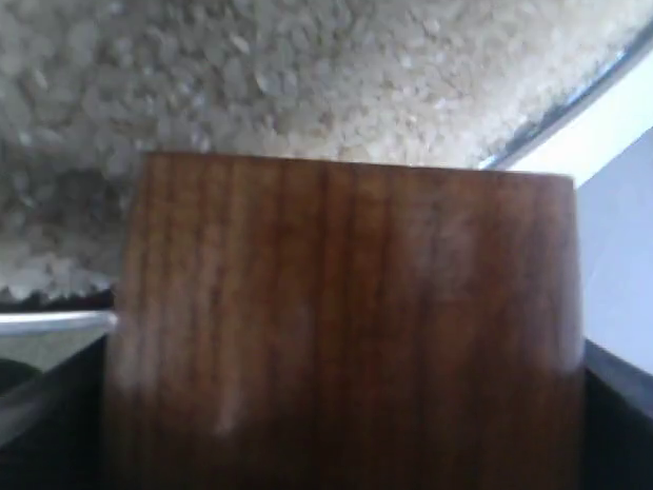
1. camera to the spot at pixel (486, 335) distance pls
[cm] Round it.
Roughly 7 centimeters from the viewpoint.
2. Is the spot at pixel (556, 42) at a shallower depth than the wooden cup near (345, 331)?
No.
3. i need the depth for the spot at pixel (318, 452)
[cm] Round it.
Roughly 7 centimeters from the viewpoint.
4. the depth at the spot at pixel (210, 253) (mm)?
The spot at pixel (210, 253) sits about 71 millimeters away.
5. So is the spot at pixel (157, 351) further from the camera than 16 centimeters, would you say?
No.
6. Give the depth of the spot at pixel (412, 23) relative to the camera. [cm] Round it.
It's roughly 11 centimeters from the lens.
